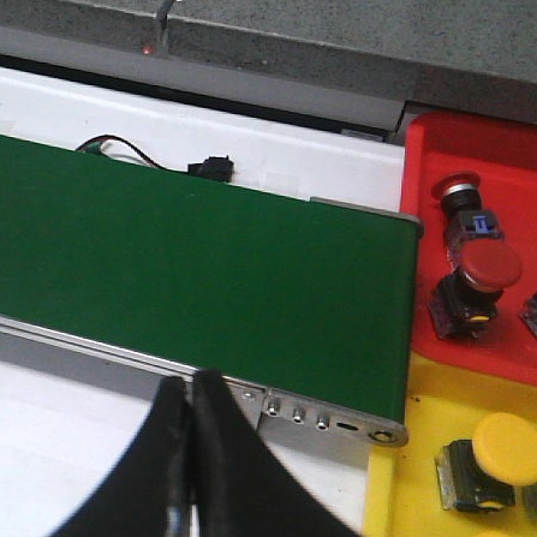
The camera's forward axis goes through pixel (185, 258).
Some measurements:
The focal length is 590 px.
### Give the 3D coordinates of the yellow-capped btn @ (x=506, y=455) relative to the camera origin, in centimeters, with the axis convention x right, y down, z forward.
(16.5, 10.1, 30.7)

### Tell me the x, y, z offset in centimeters from the gripper's fingertips to the red-capped push button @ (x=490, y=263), along camera axes x right, y down, z forward.
(19.1, -2.9, 26.3)

